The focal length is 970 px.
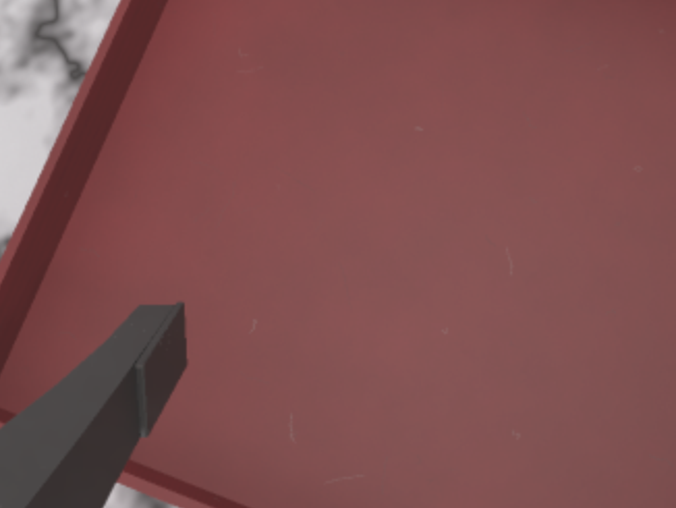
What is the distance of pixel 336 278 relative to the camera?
0.825 feet

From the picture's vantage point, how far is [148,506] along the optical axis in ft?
0.83

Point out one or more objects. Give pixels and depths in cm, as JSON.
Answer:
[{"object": "tray", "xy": [459, 245], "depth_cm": 24.8}]

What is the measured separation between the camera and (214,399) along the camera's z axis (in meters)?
0.25

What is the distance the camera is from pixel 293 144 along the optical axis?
259 mm

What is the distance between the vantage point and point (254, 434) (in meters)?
0.25

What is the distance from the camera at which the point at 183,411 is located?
9.91 inches
